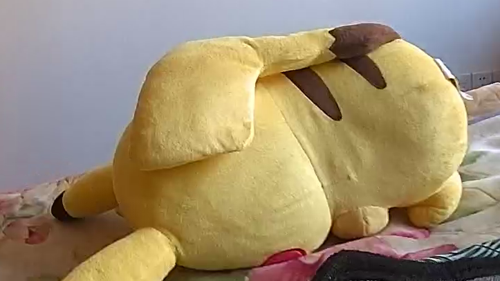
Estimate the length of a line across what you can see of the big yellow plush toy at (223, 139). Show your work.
Physical span ≈ 22.4 cm
Opposite edges: (191, 42), (263, 260)
Apparent span = √((263 − 191)² + (260 − 42)²) = 230 px
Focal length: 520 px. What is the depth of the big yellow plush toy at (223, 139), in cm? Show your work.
Depth = focal length × physical span ÷ apparent span = 520 × 22.4 ÷ 230 = 50.6 cm
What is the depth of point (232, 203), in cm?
46.8
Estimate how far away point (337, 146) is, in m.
0.51
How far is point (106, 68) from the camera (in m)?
1.38
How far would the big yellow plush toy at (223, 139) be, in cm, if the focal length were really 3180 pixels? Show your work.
Depth = focal length × physical span ÷ apparent span = 3180 × 22.4 ÷ 230 = 309.7 cm
